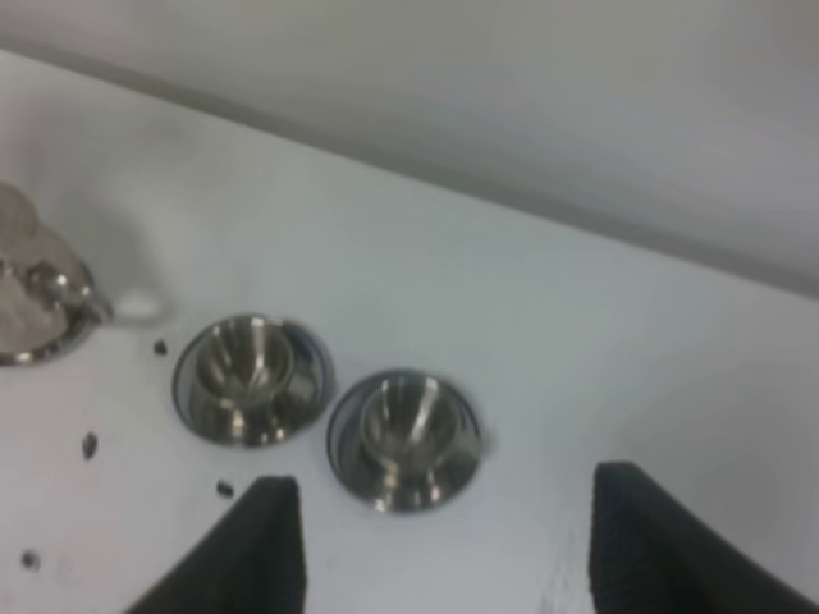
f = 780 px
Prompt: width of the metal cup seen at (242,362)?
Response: 2.2 inches

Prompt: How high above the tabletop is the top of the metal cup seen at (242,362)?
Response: 1.5 inches

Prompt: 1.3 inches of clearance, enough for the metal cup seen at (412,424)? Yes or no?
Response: No

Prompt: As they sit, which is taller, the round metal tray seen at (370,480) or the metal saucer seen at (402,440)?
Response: The metal saucer

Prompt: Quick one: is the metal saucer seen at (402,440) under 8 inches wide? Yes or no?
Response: Yes

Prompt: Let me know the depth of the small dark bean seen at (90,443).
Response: 18.5 inches

